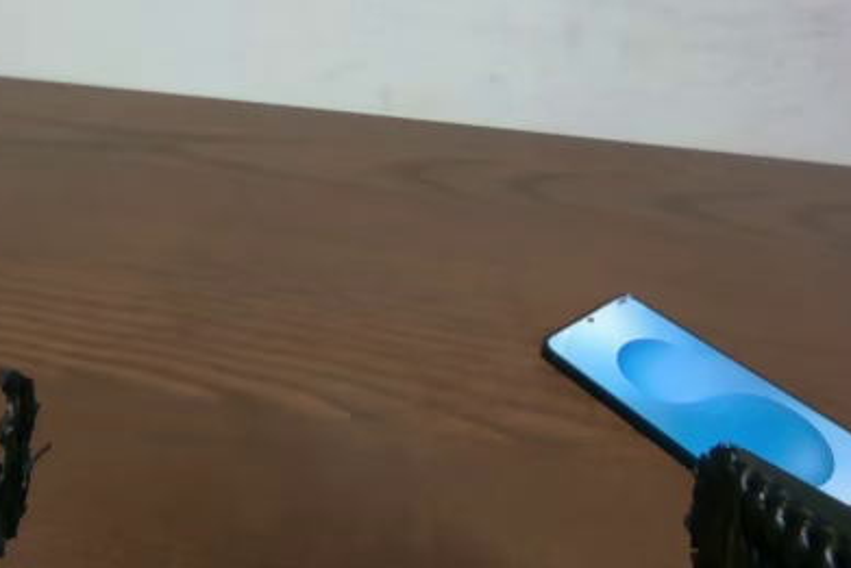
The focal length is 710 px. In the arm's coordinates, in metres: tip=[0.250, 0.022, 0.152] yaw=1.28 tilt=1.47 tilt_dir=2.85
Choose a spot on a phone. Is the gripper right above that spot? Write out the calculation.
Phone: pixel (691, 397)
Where the gripper would land: below the image
Gap right in the image ≈ 0.169 m
Gap up in the image ≈ 0.182 m
Image right, in the arm's axes = (cos(yaw), sin(yaw)) = (cos(1.28), sin(1.28)) = (0.287, 0.958)
Image up, in the arm's axes = (-sin(yaw), cos(yaw)) = (-0.958, 0.287)
Move = gap right × image right + gap up × image up = 0.169 × (0.287, 0.958) + 0.182 × (-0.958, 0.287) = (-0.126, 0.214) m
Target = tip + move = (0.250, 0.022) + (-0.126, 0.214) = (0.124, 0.236) m
Length of the move = √((-0.126)² + 0.214²) = 0.248 m
Lined up (within 0.02 m)? 0.248 ≥ 0.02, so no
